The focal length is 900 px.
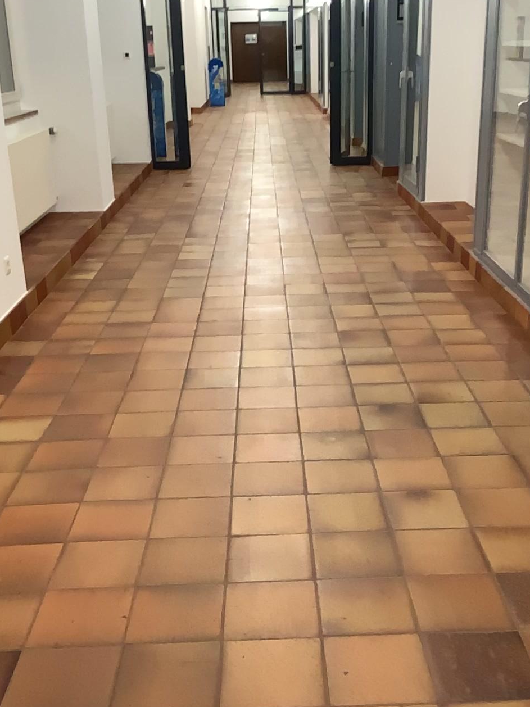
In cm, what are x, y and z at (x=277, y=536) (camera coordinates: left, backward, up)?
(-4, -272, -55)

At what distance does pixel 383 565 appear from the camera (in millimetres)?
2539

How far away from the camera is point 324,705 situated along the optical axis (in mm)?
2008

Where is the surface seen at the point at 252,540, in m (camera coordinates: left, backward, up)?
(0.04, -2.70, -0.56)

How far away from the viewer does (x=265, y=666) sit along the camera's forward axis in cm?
214

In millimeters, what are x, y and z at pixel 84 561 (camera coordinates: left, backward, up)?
(526, -2611, -604)

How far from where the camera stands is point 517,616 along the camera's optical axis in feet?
7.50

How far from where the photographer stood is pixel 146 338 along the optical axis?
454 cm

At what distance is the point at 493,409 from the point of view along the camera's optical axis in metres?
3.55

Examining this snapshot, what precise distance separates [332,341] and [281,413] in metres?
0.88

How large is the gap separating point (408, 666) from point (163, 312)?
3097mm

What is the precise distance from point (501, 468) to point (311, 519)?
731 millimetres

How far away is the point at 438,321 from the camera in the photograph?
4.64m

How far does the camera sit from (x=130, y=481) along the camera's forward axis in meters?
3.09

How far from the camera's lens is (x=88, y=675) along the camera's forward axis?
213 cm
